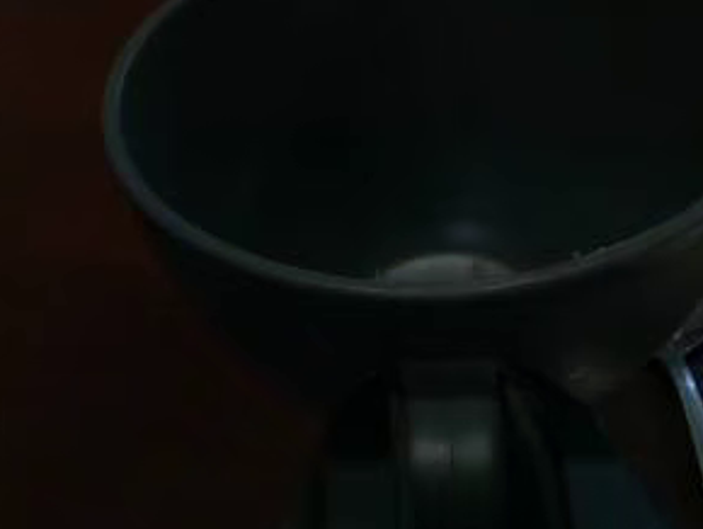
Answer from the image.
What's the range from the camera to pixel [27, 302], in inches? 11.8 inches.
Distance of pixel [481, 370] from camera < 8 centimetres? No.
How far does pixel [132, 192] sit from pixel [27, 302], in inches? 7.4 inches.
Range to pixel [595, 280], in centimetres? 10.9 centimetres.
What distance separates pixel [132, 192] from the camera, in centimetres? 12.6 centimetres.
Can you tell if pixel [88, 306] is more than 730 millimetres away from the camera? No.
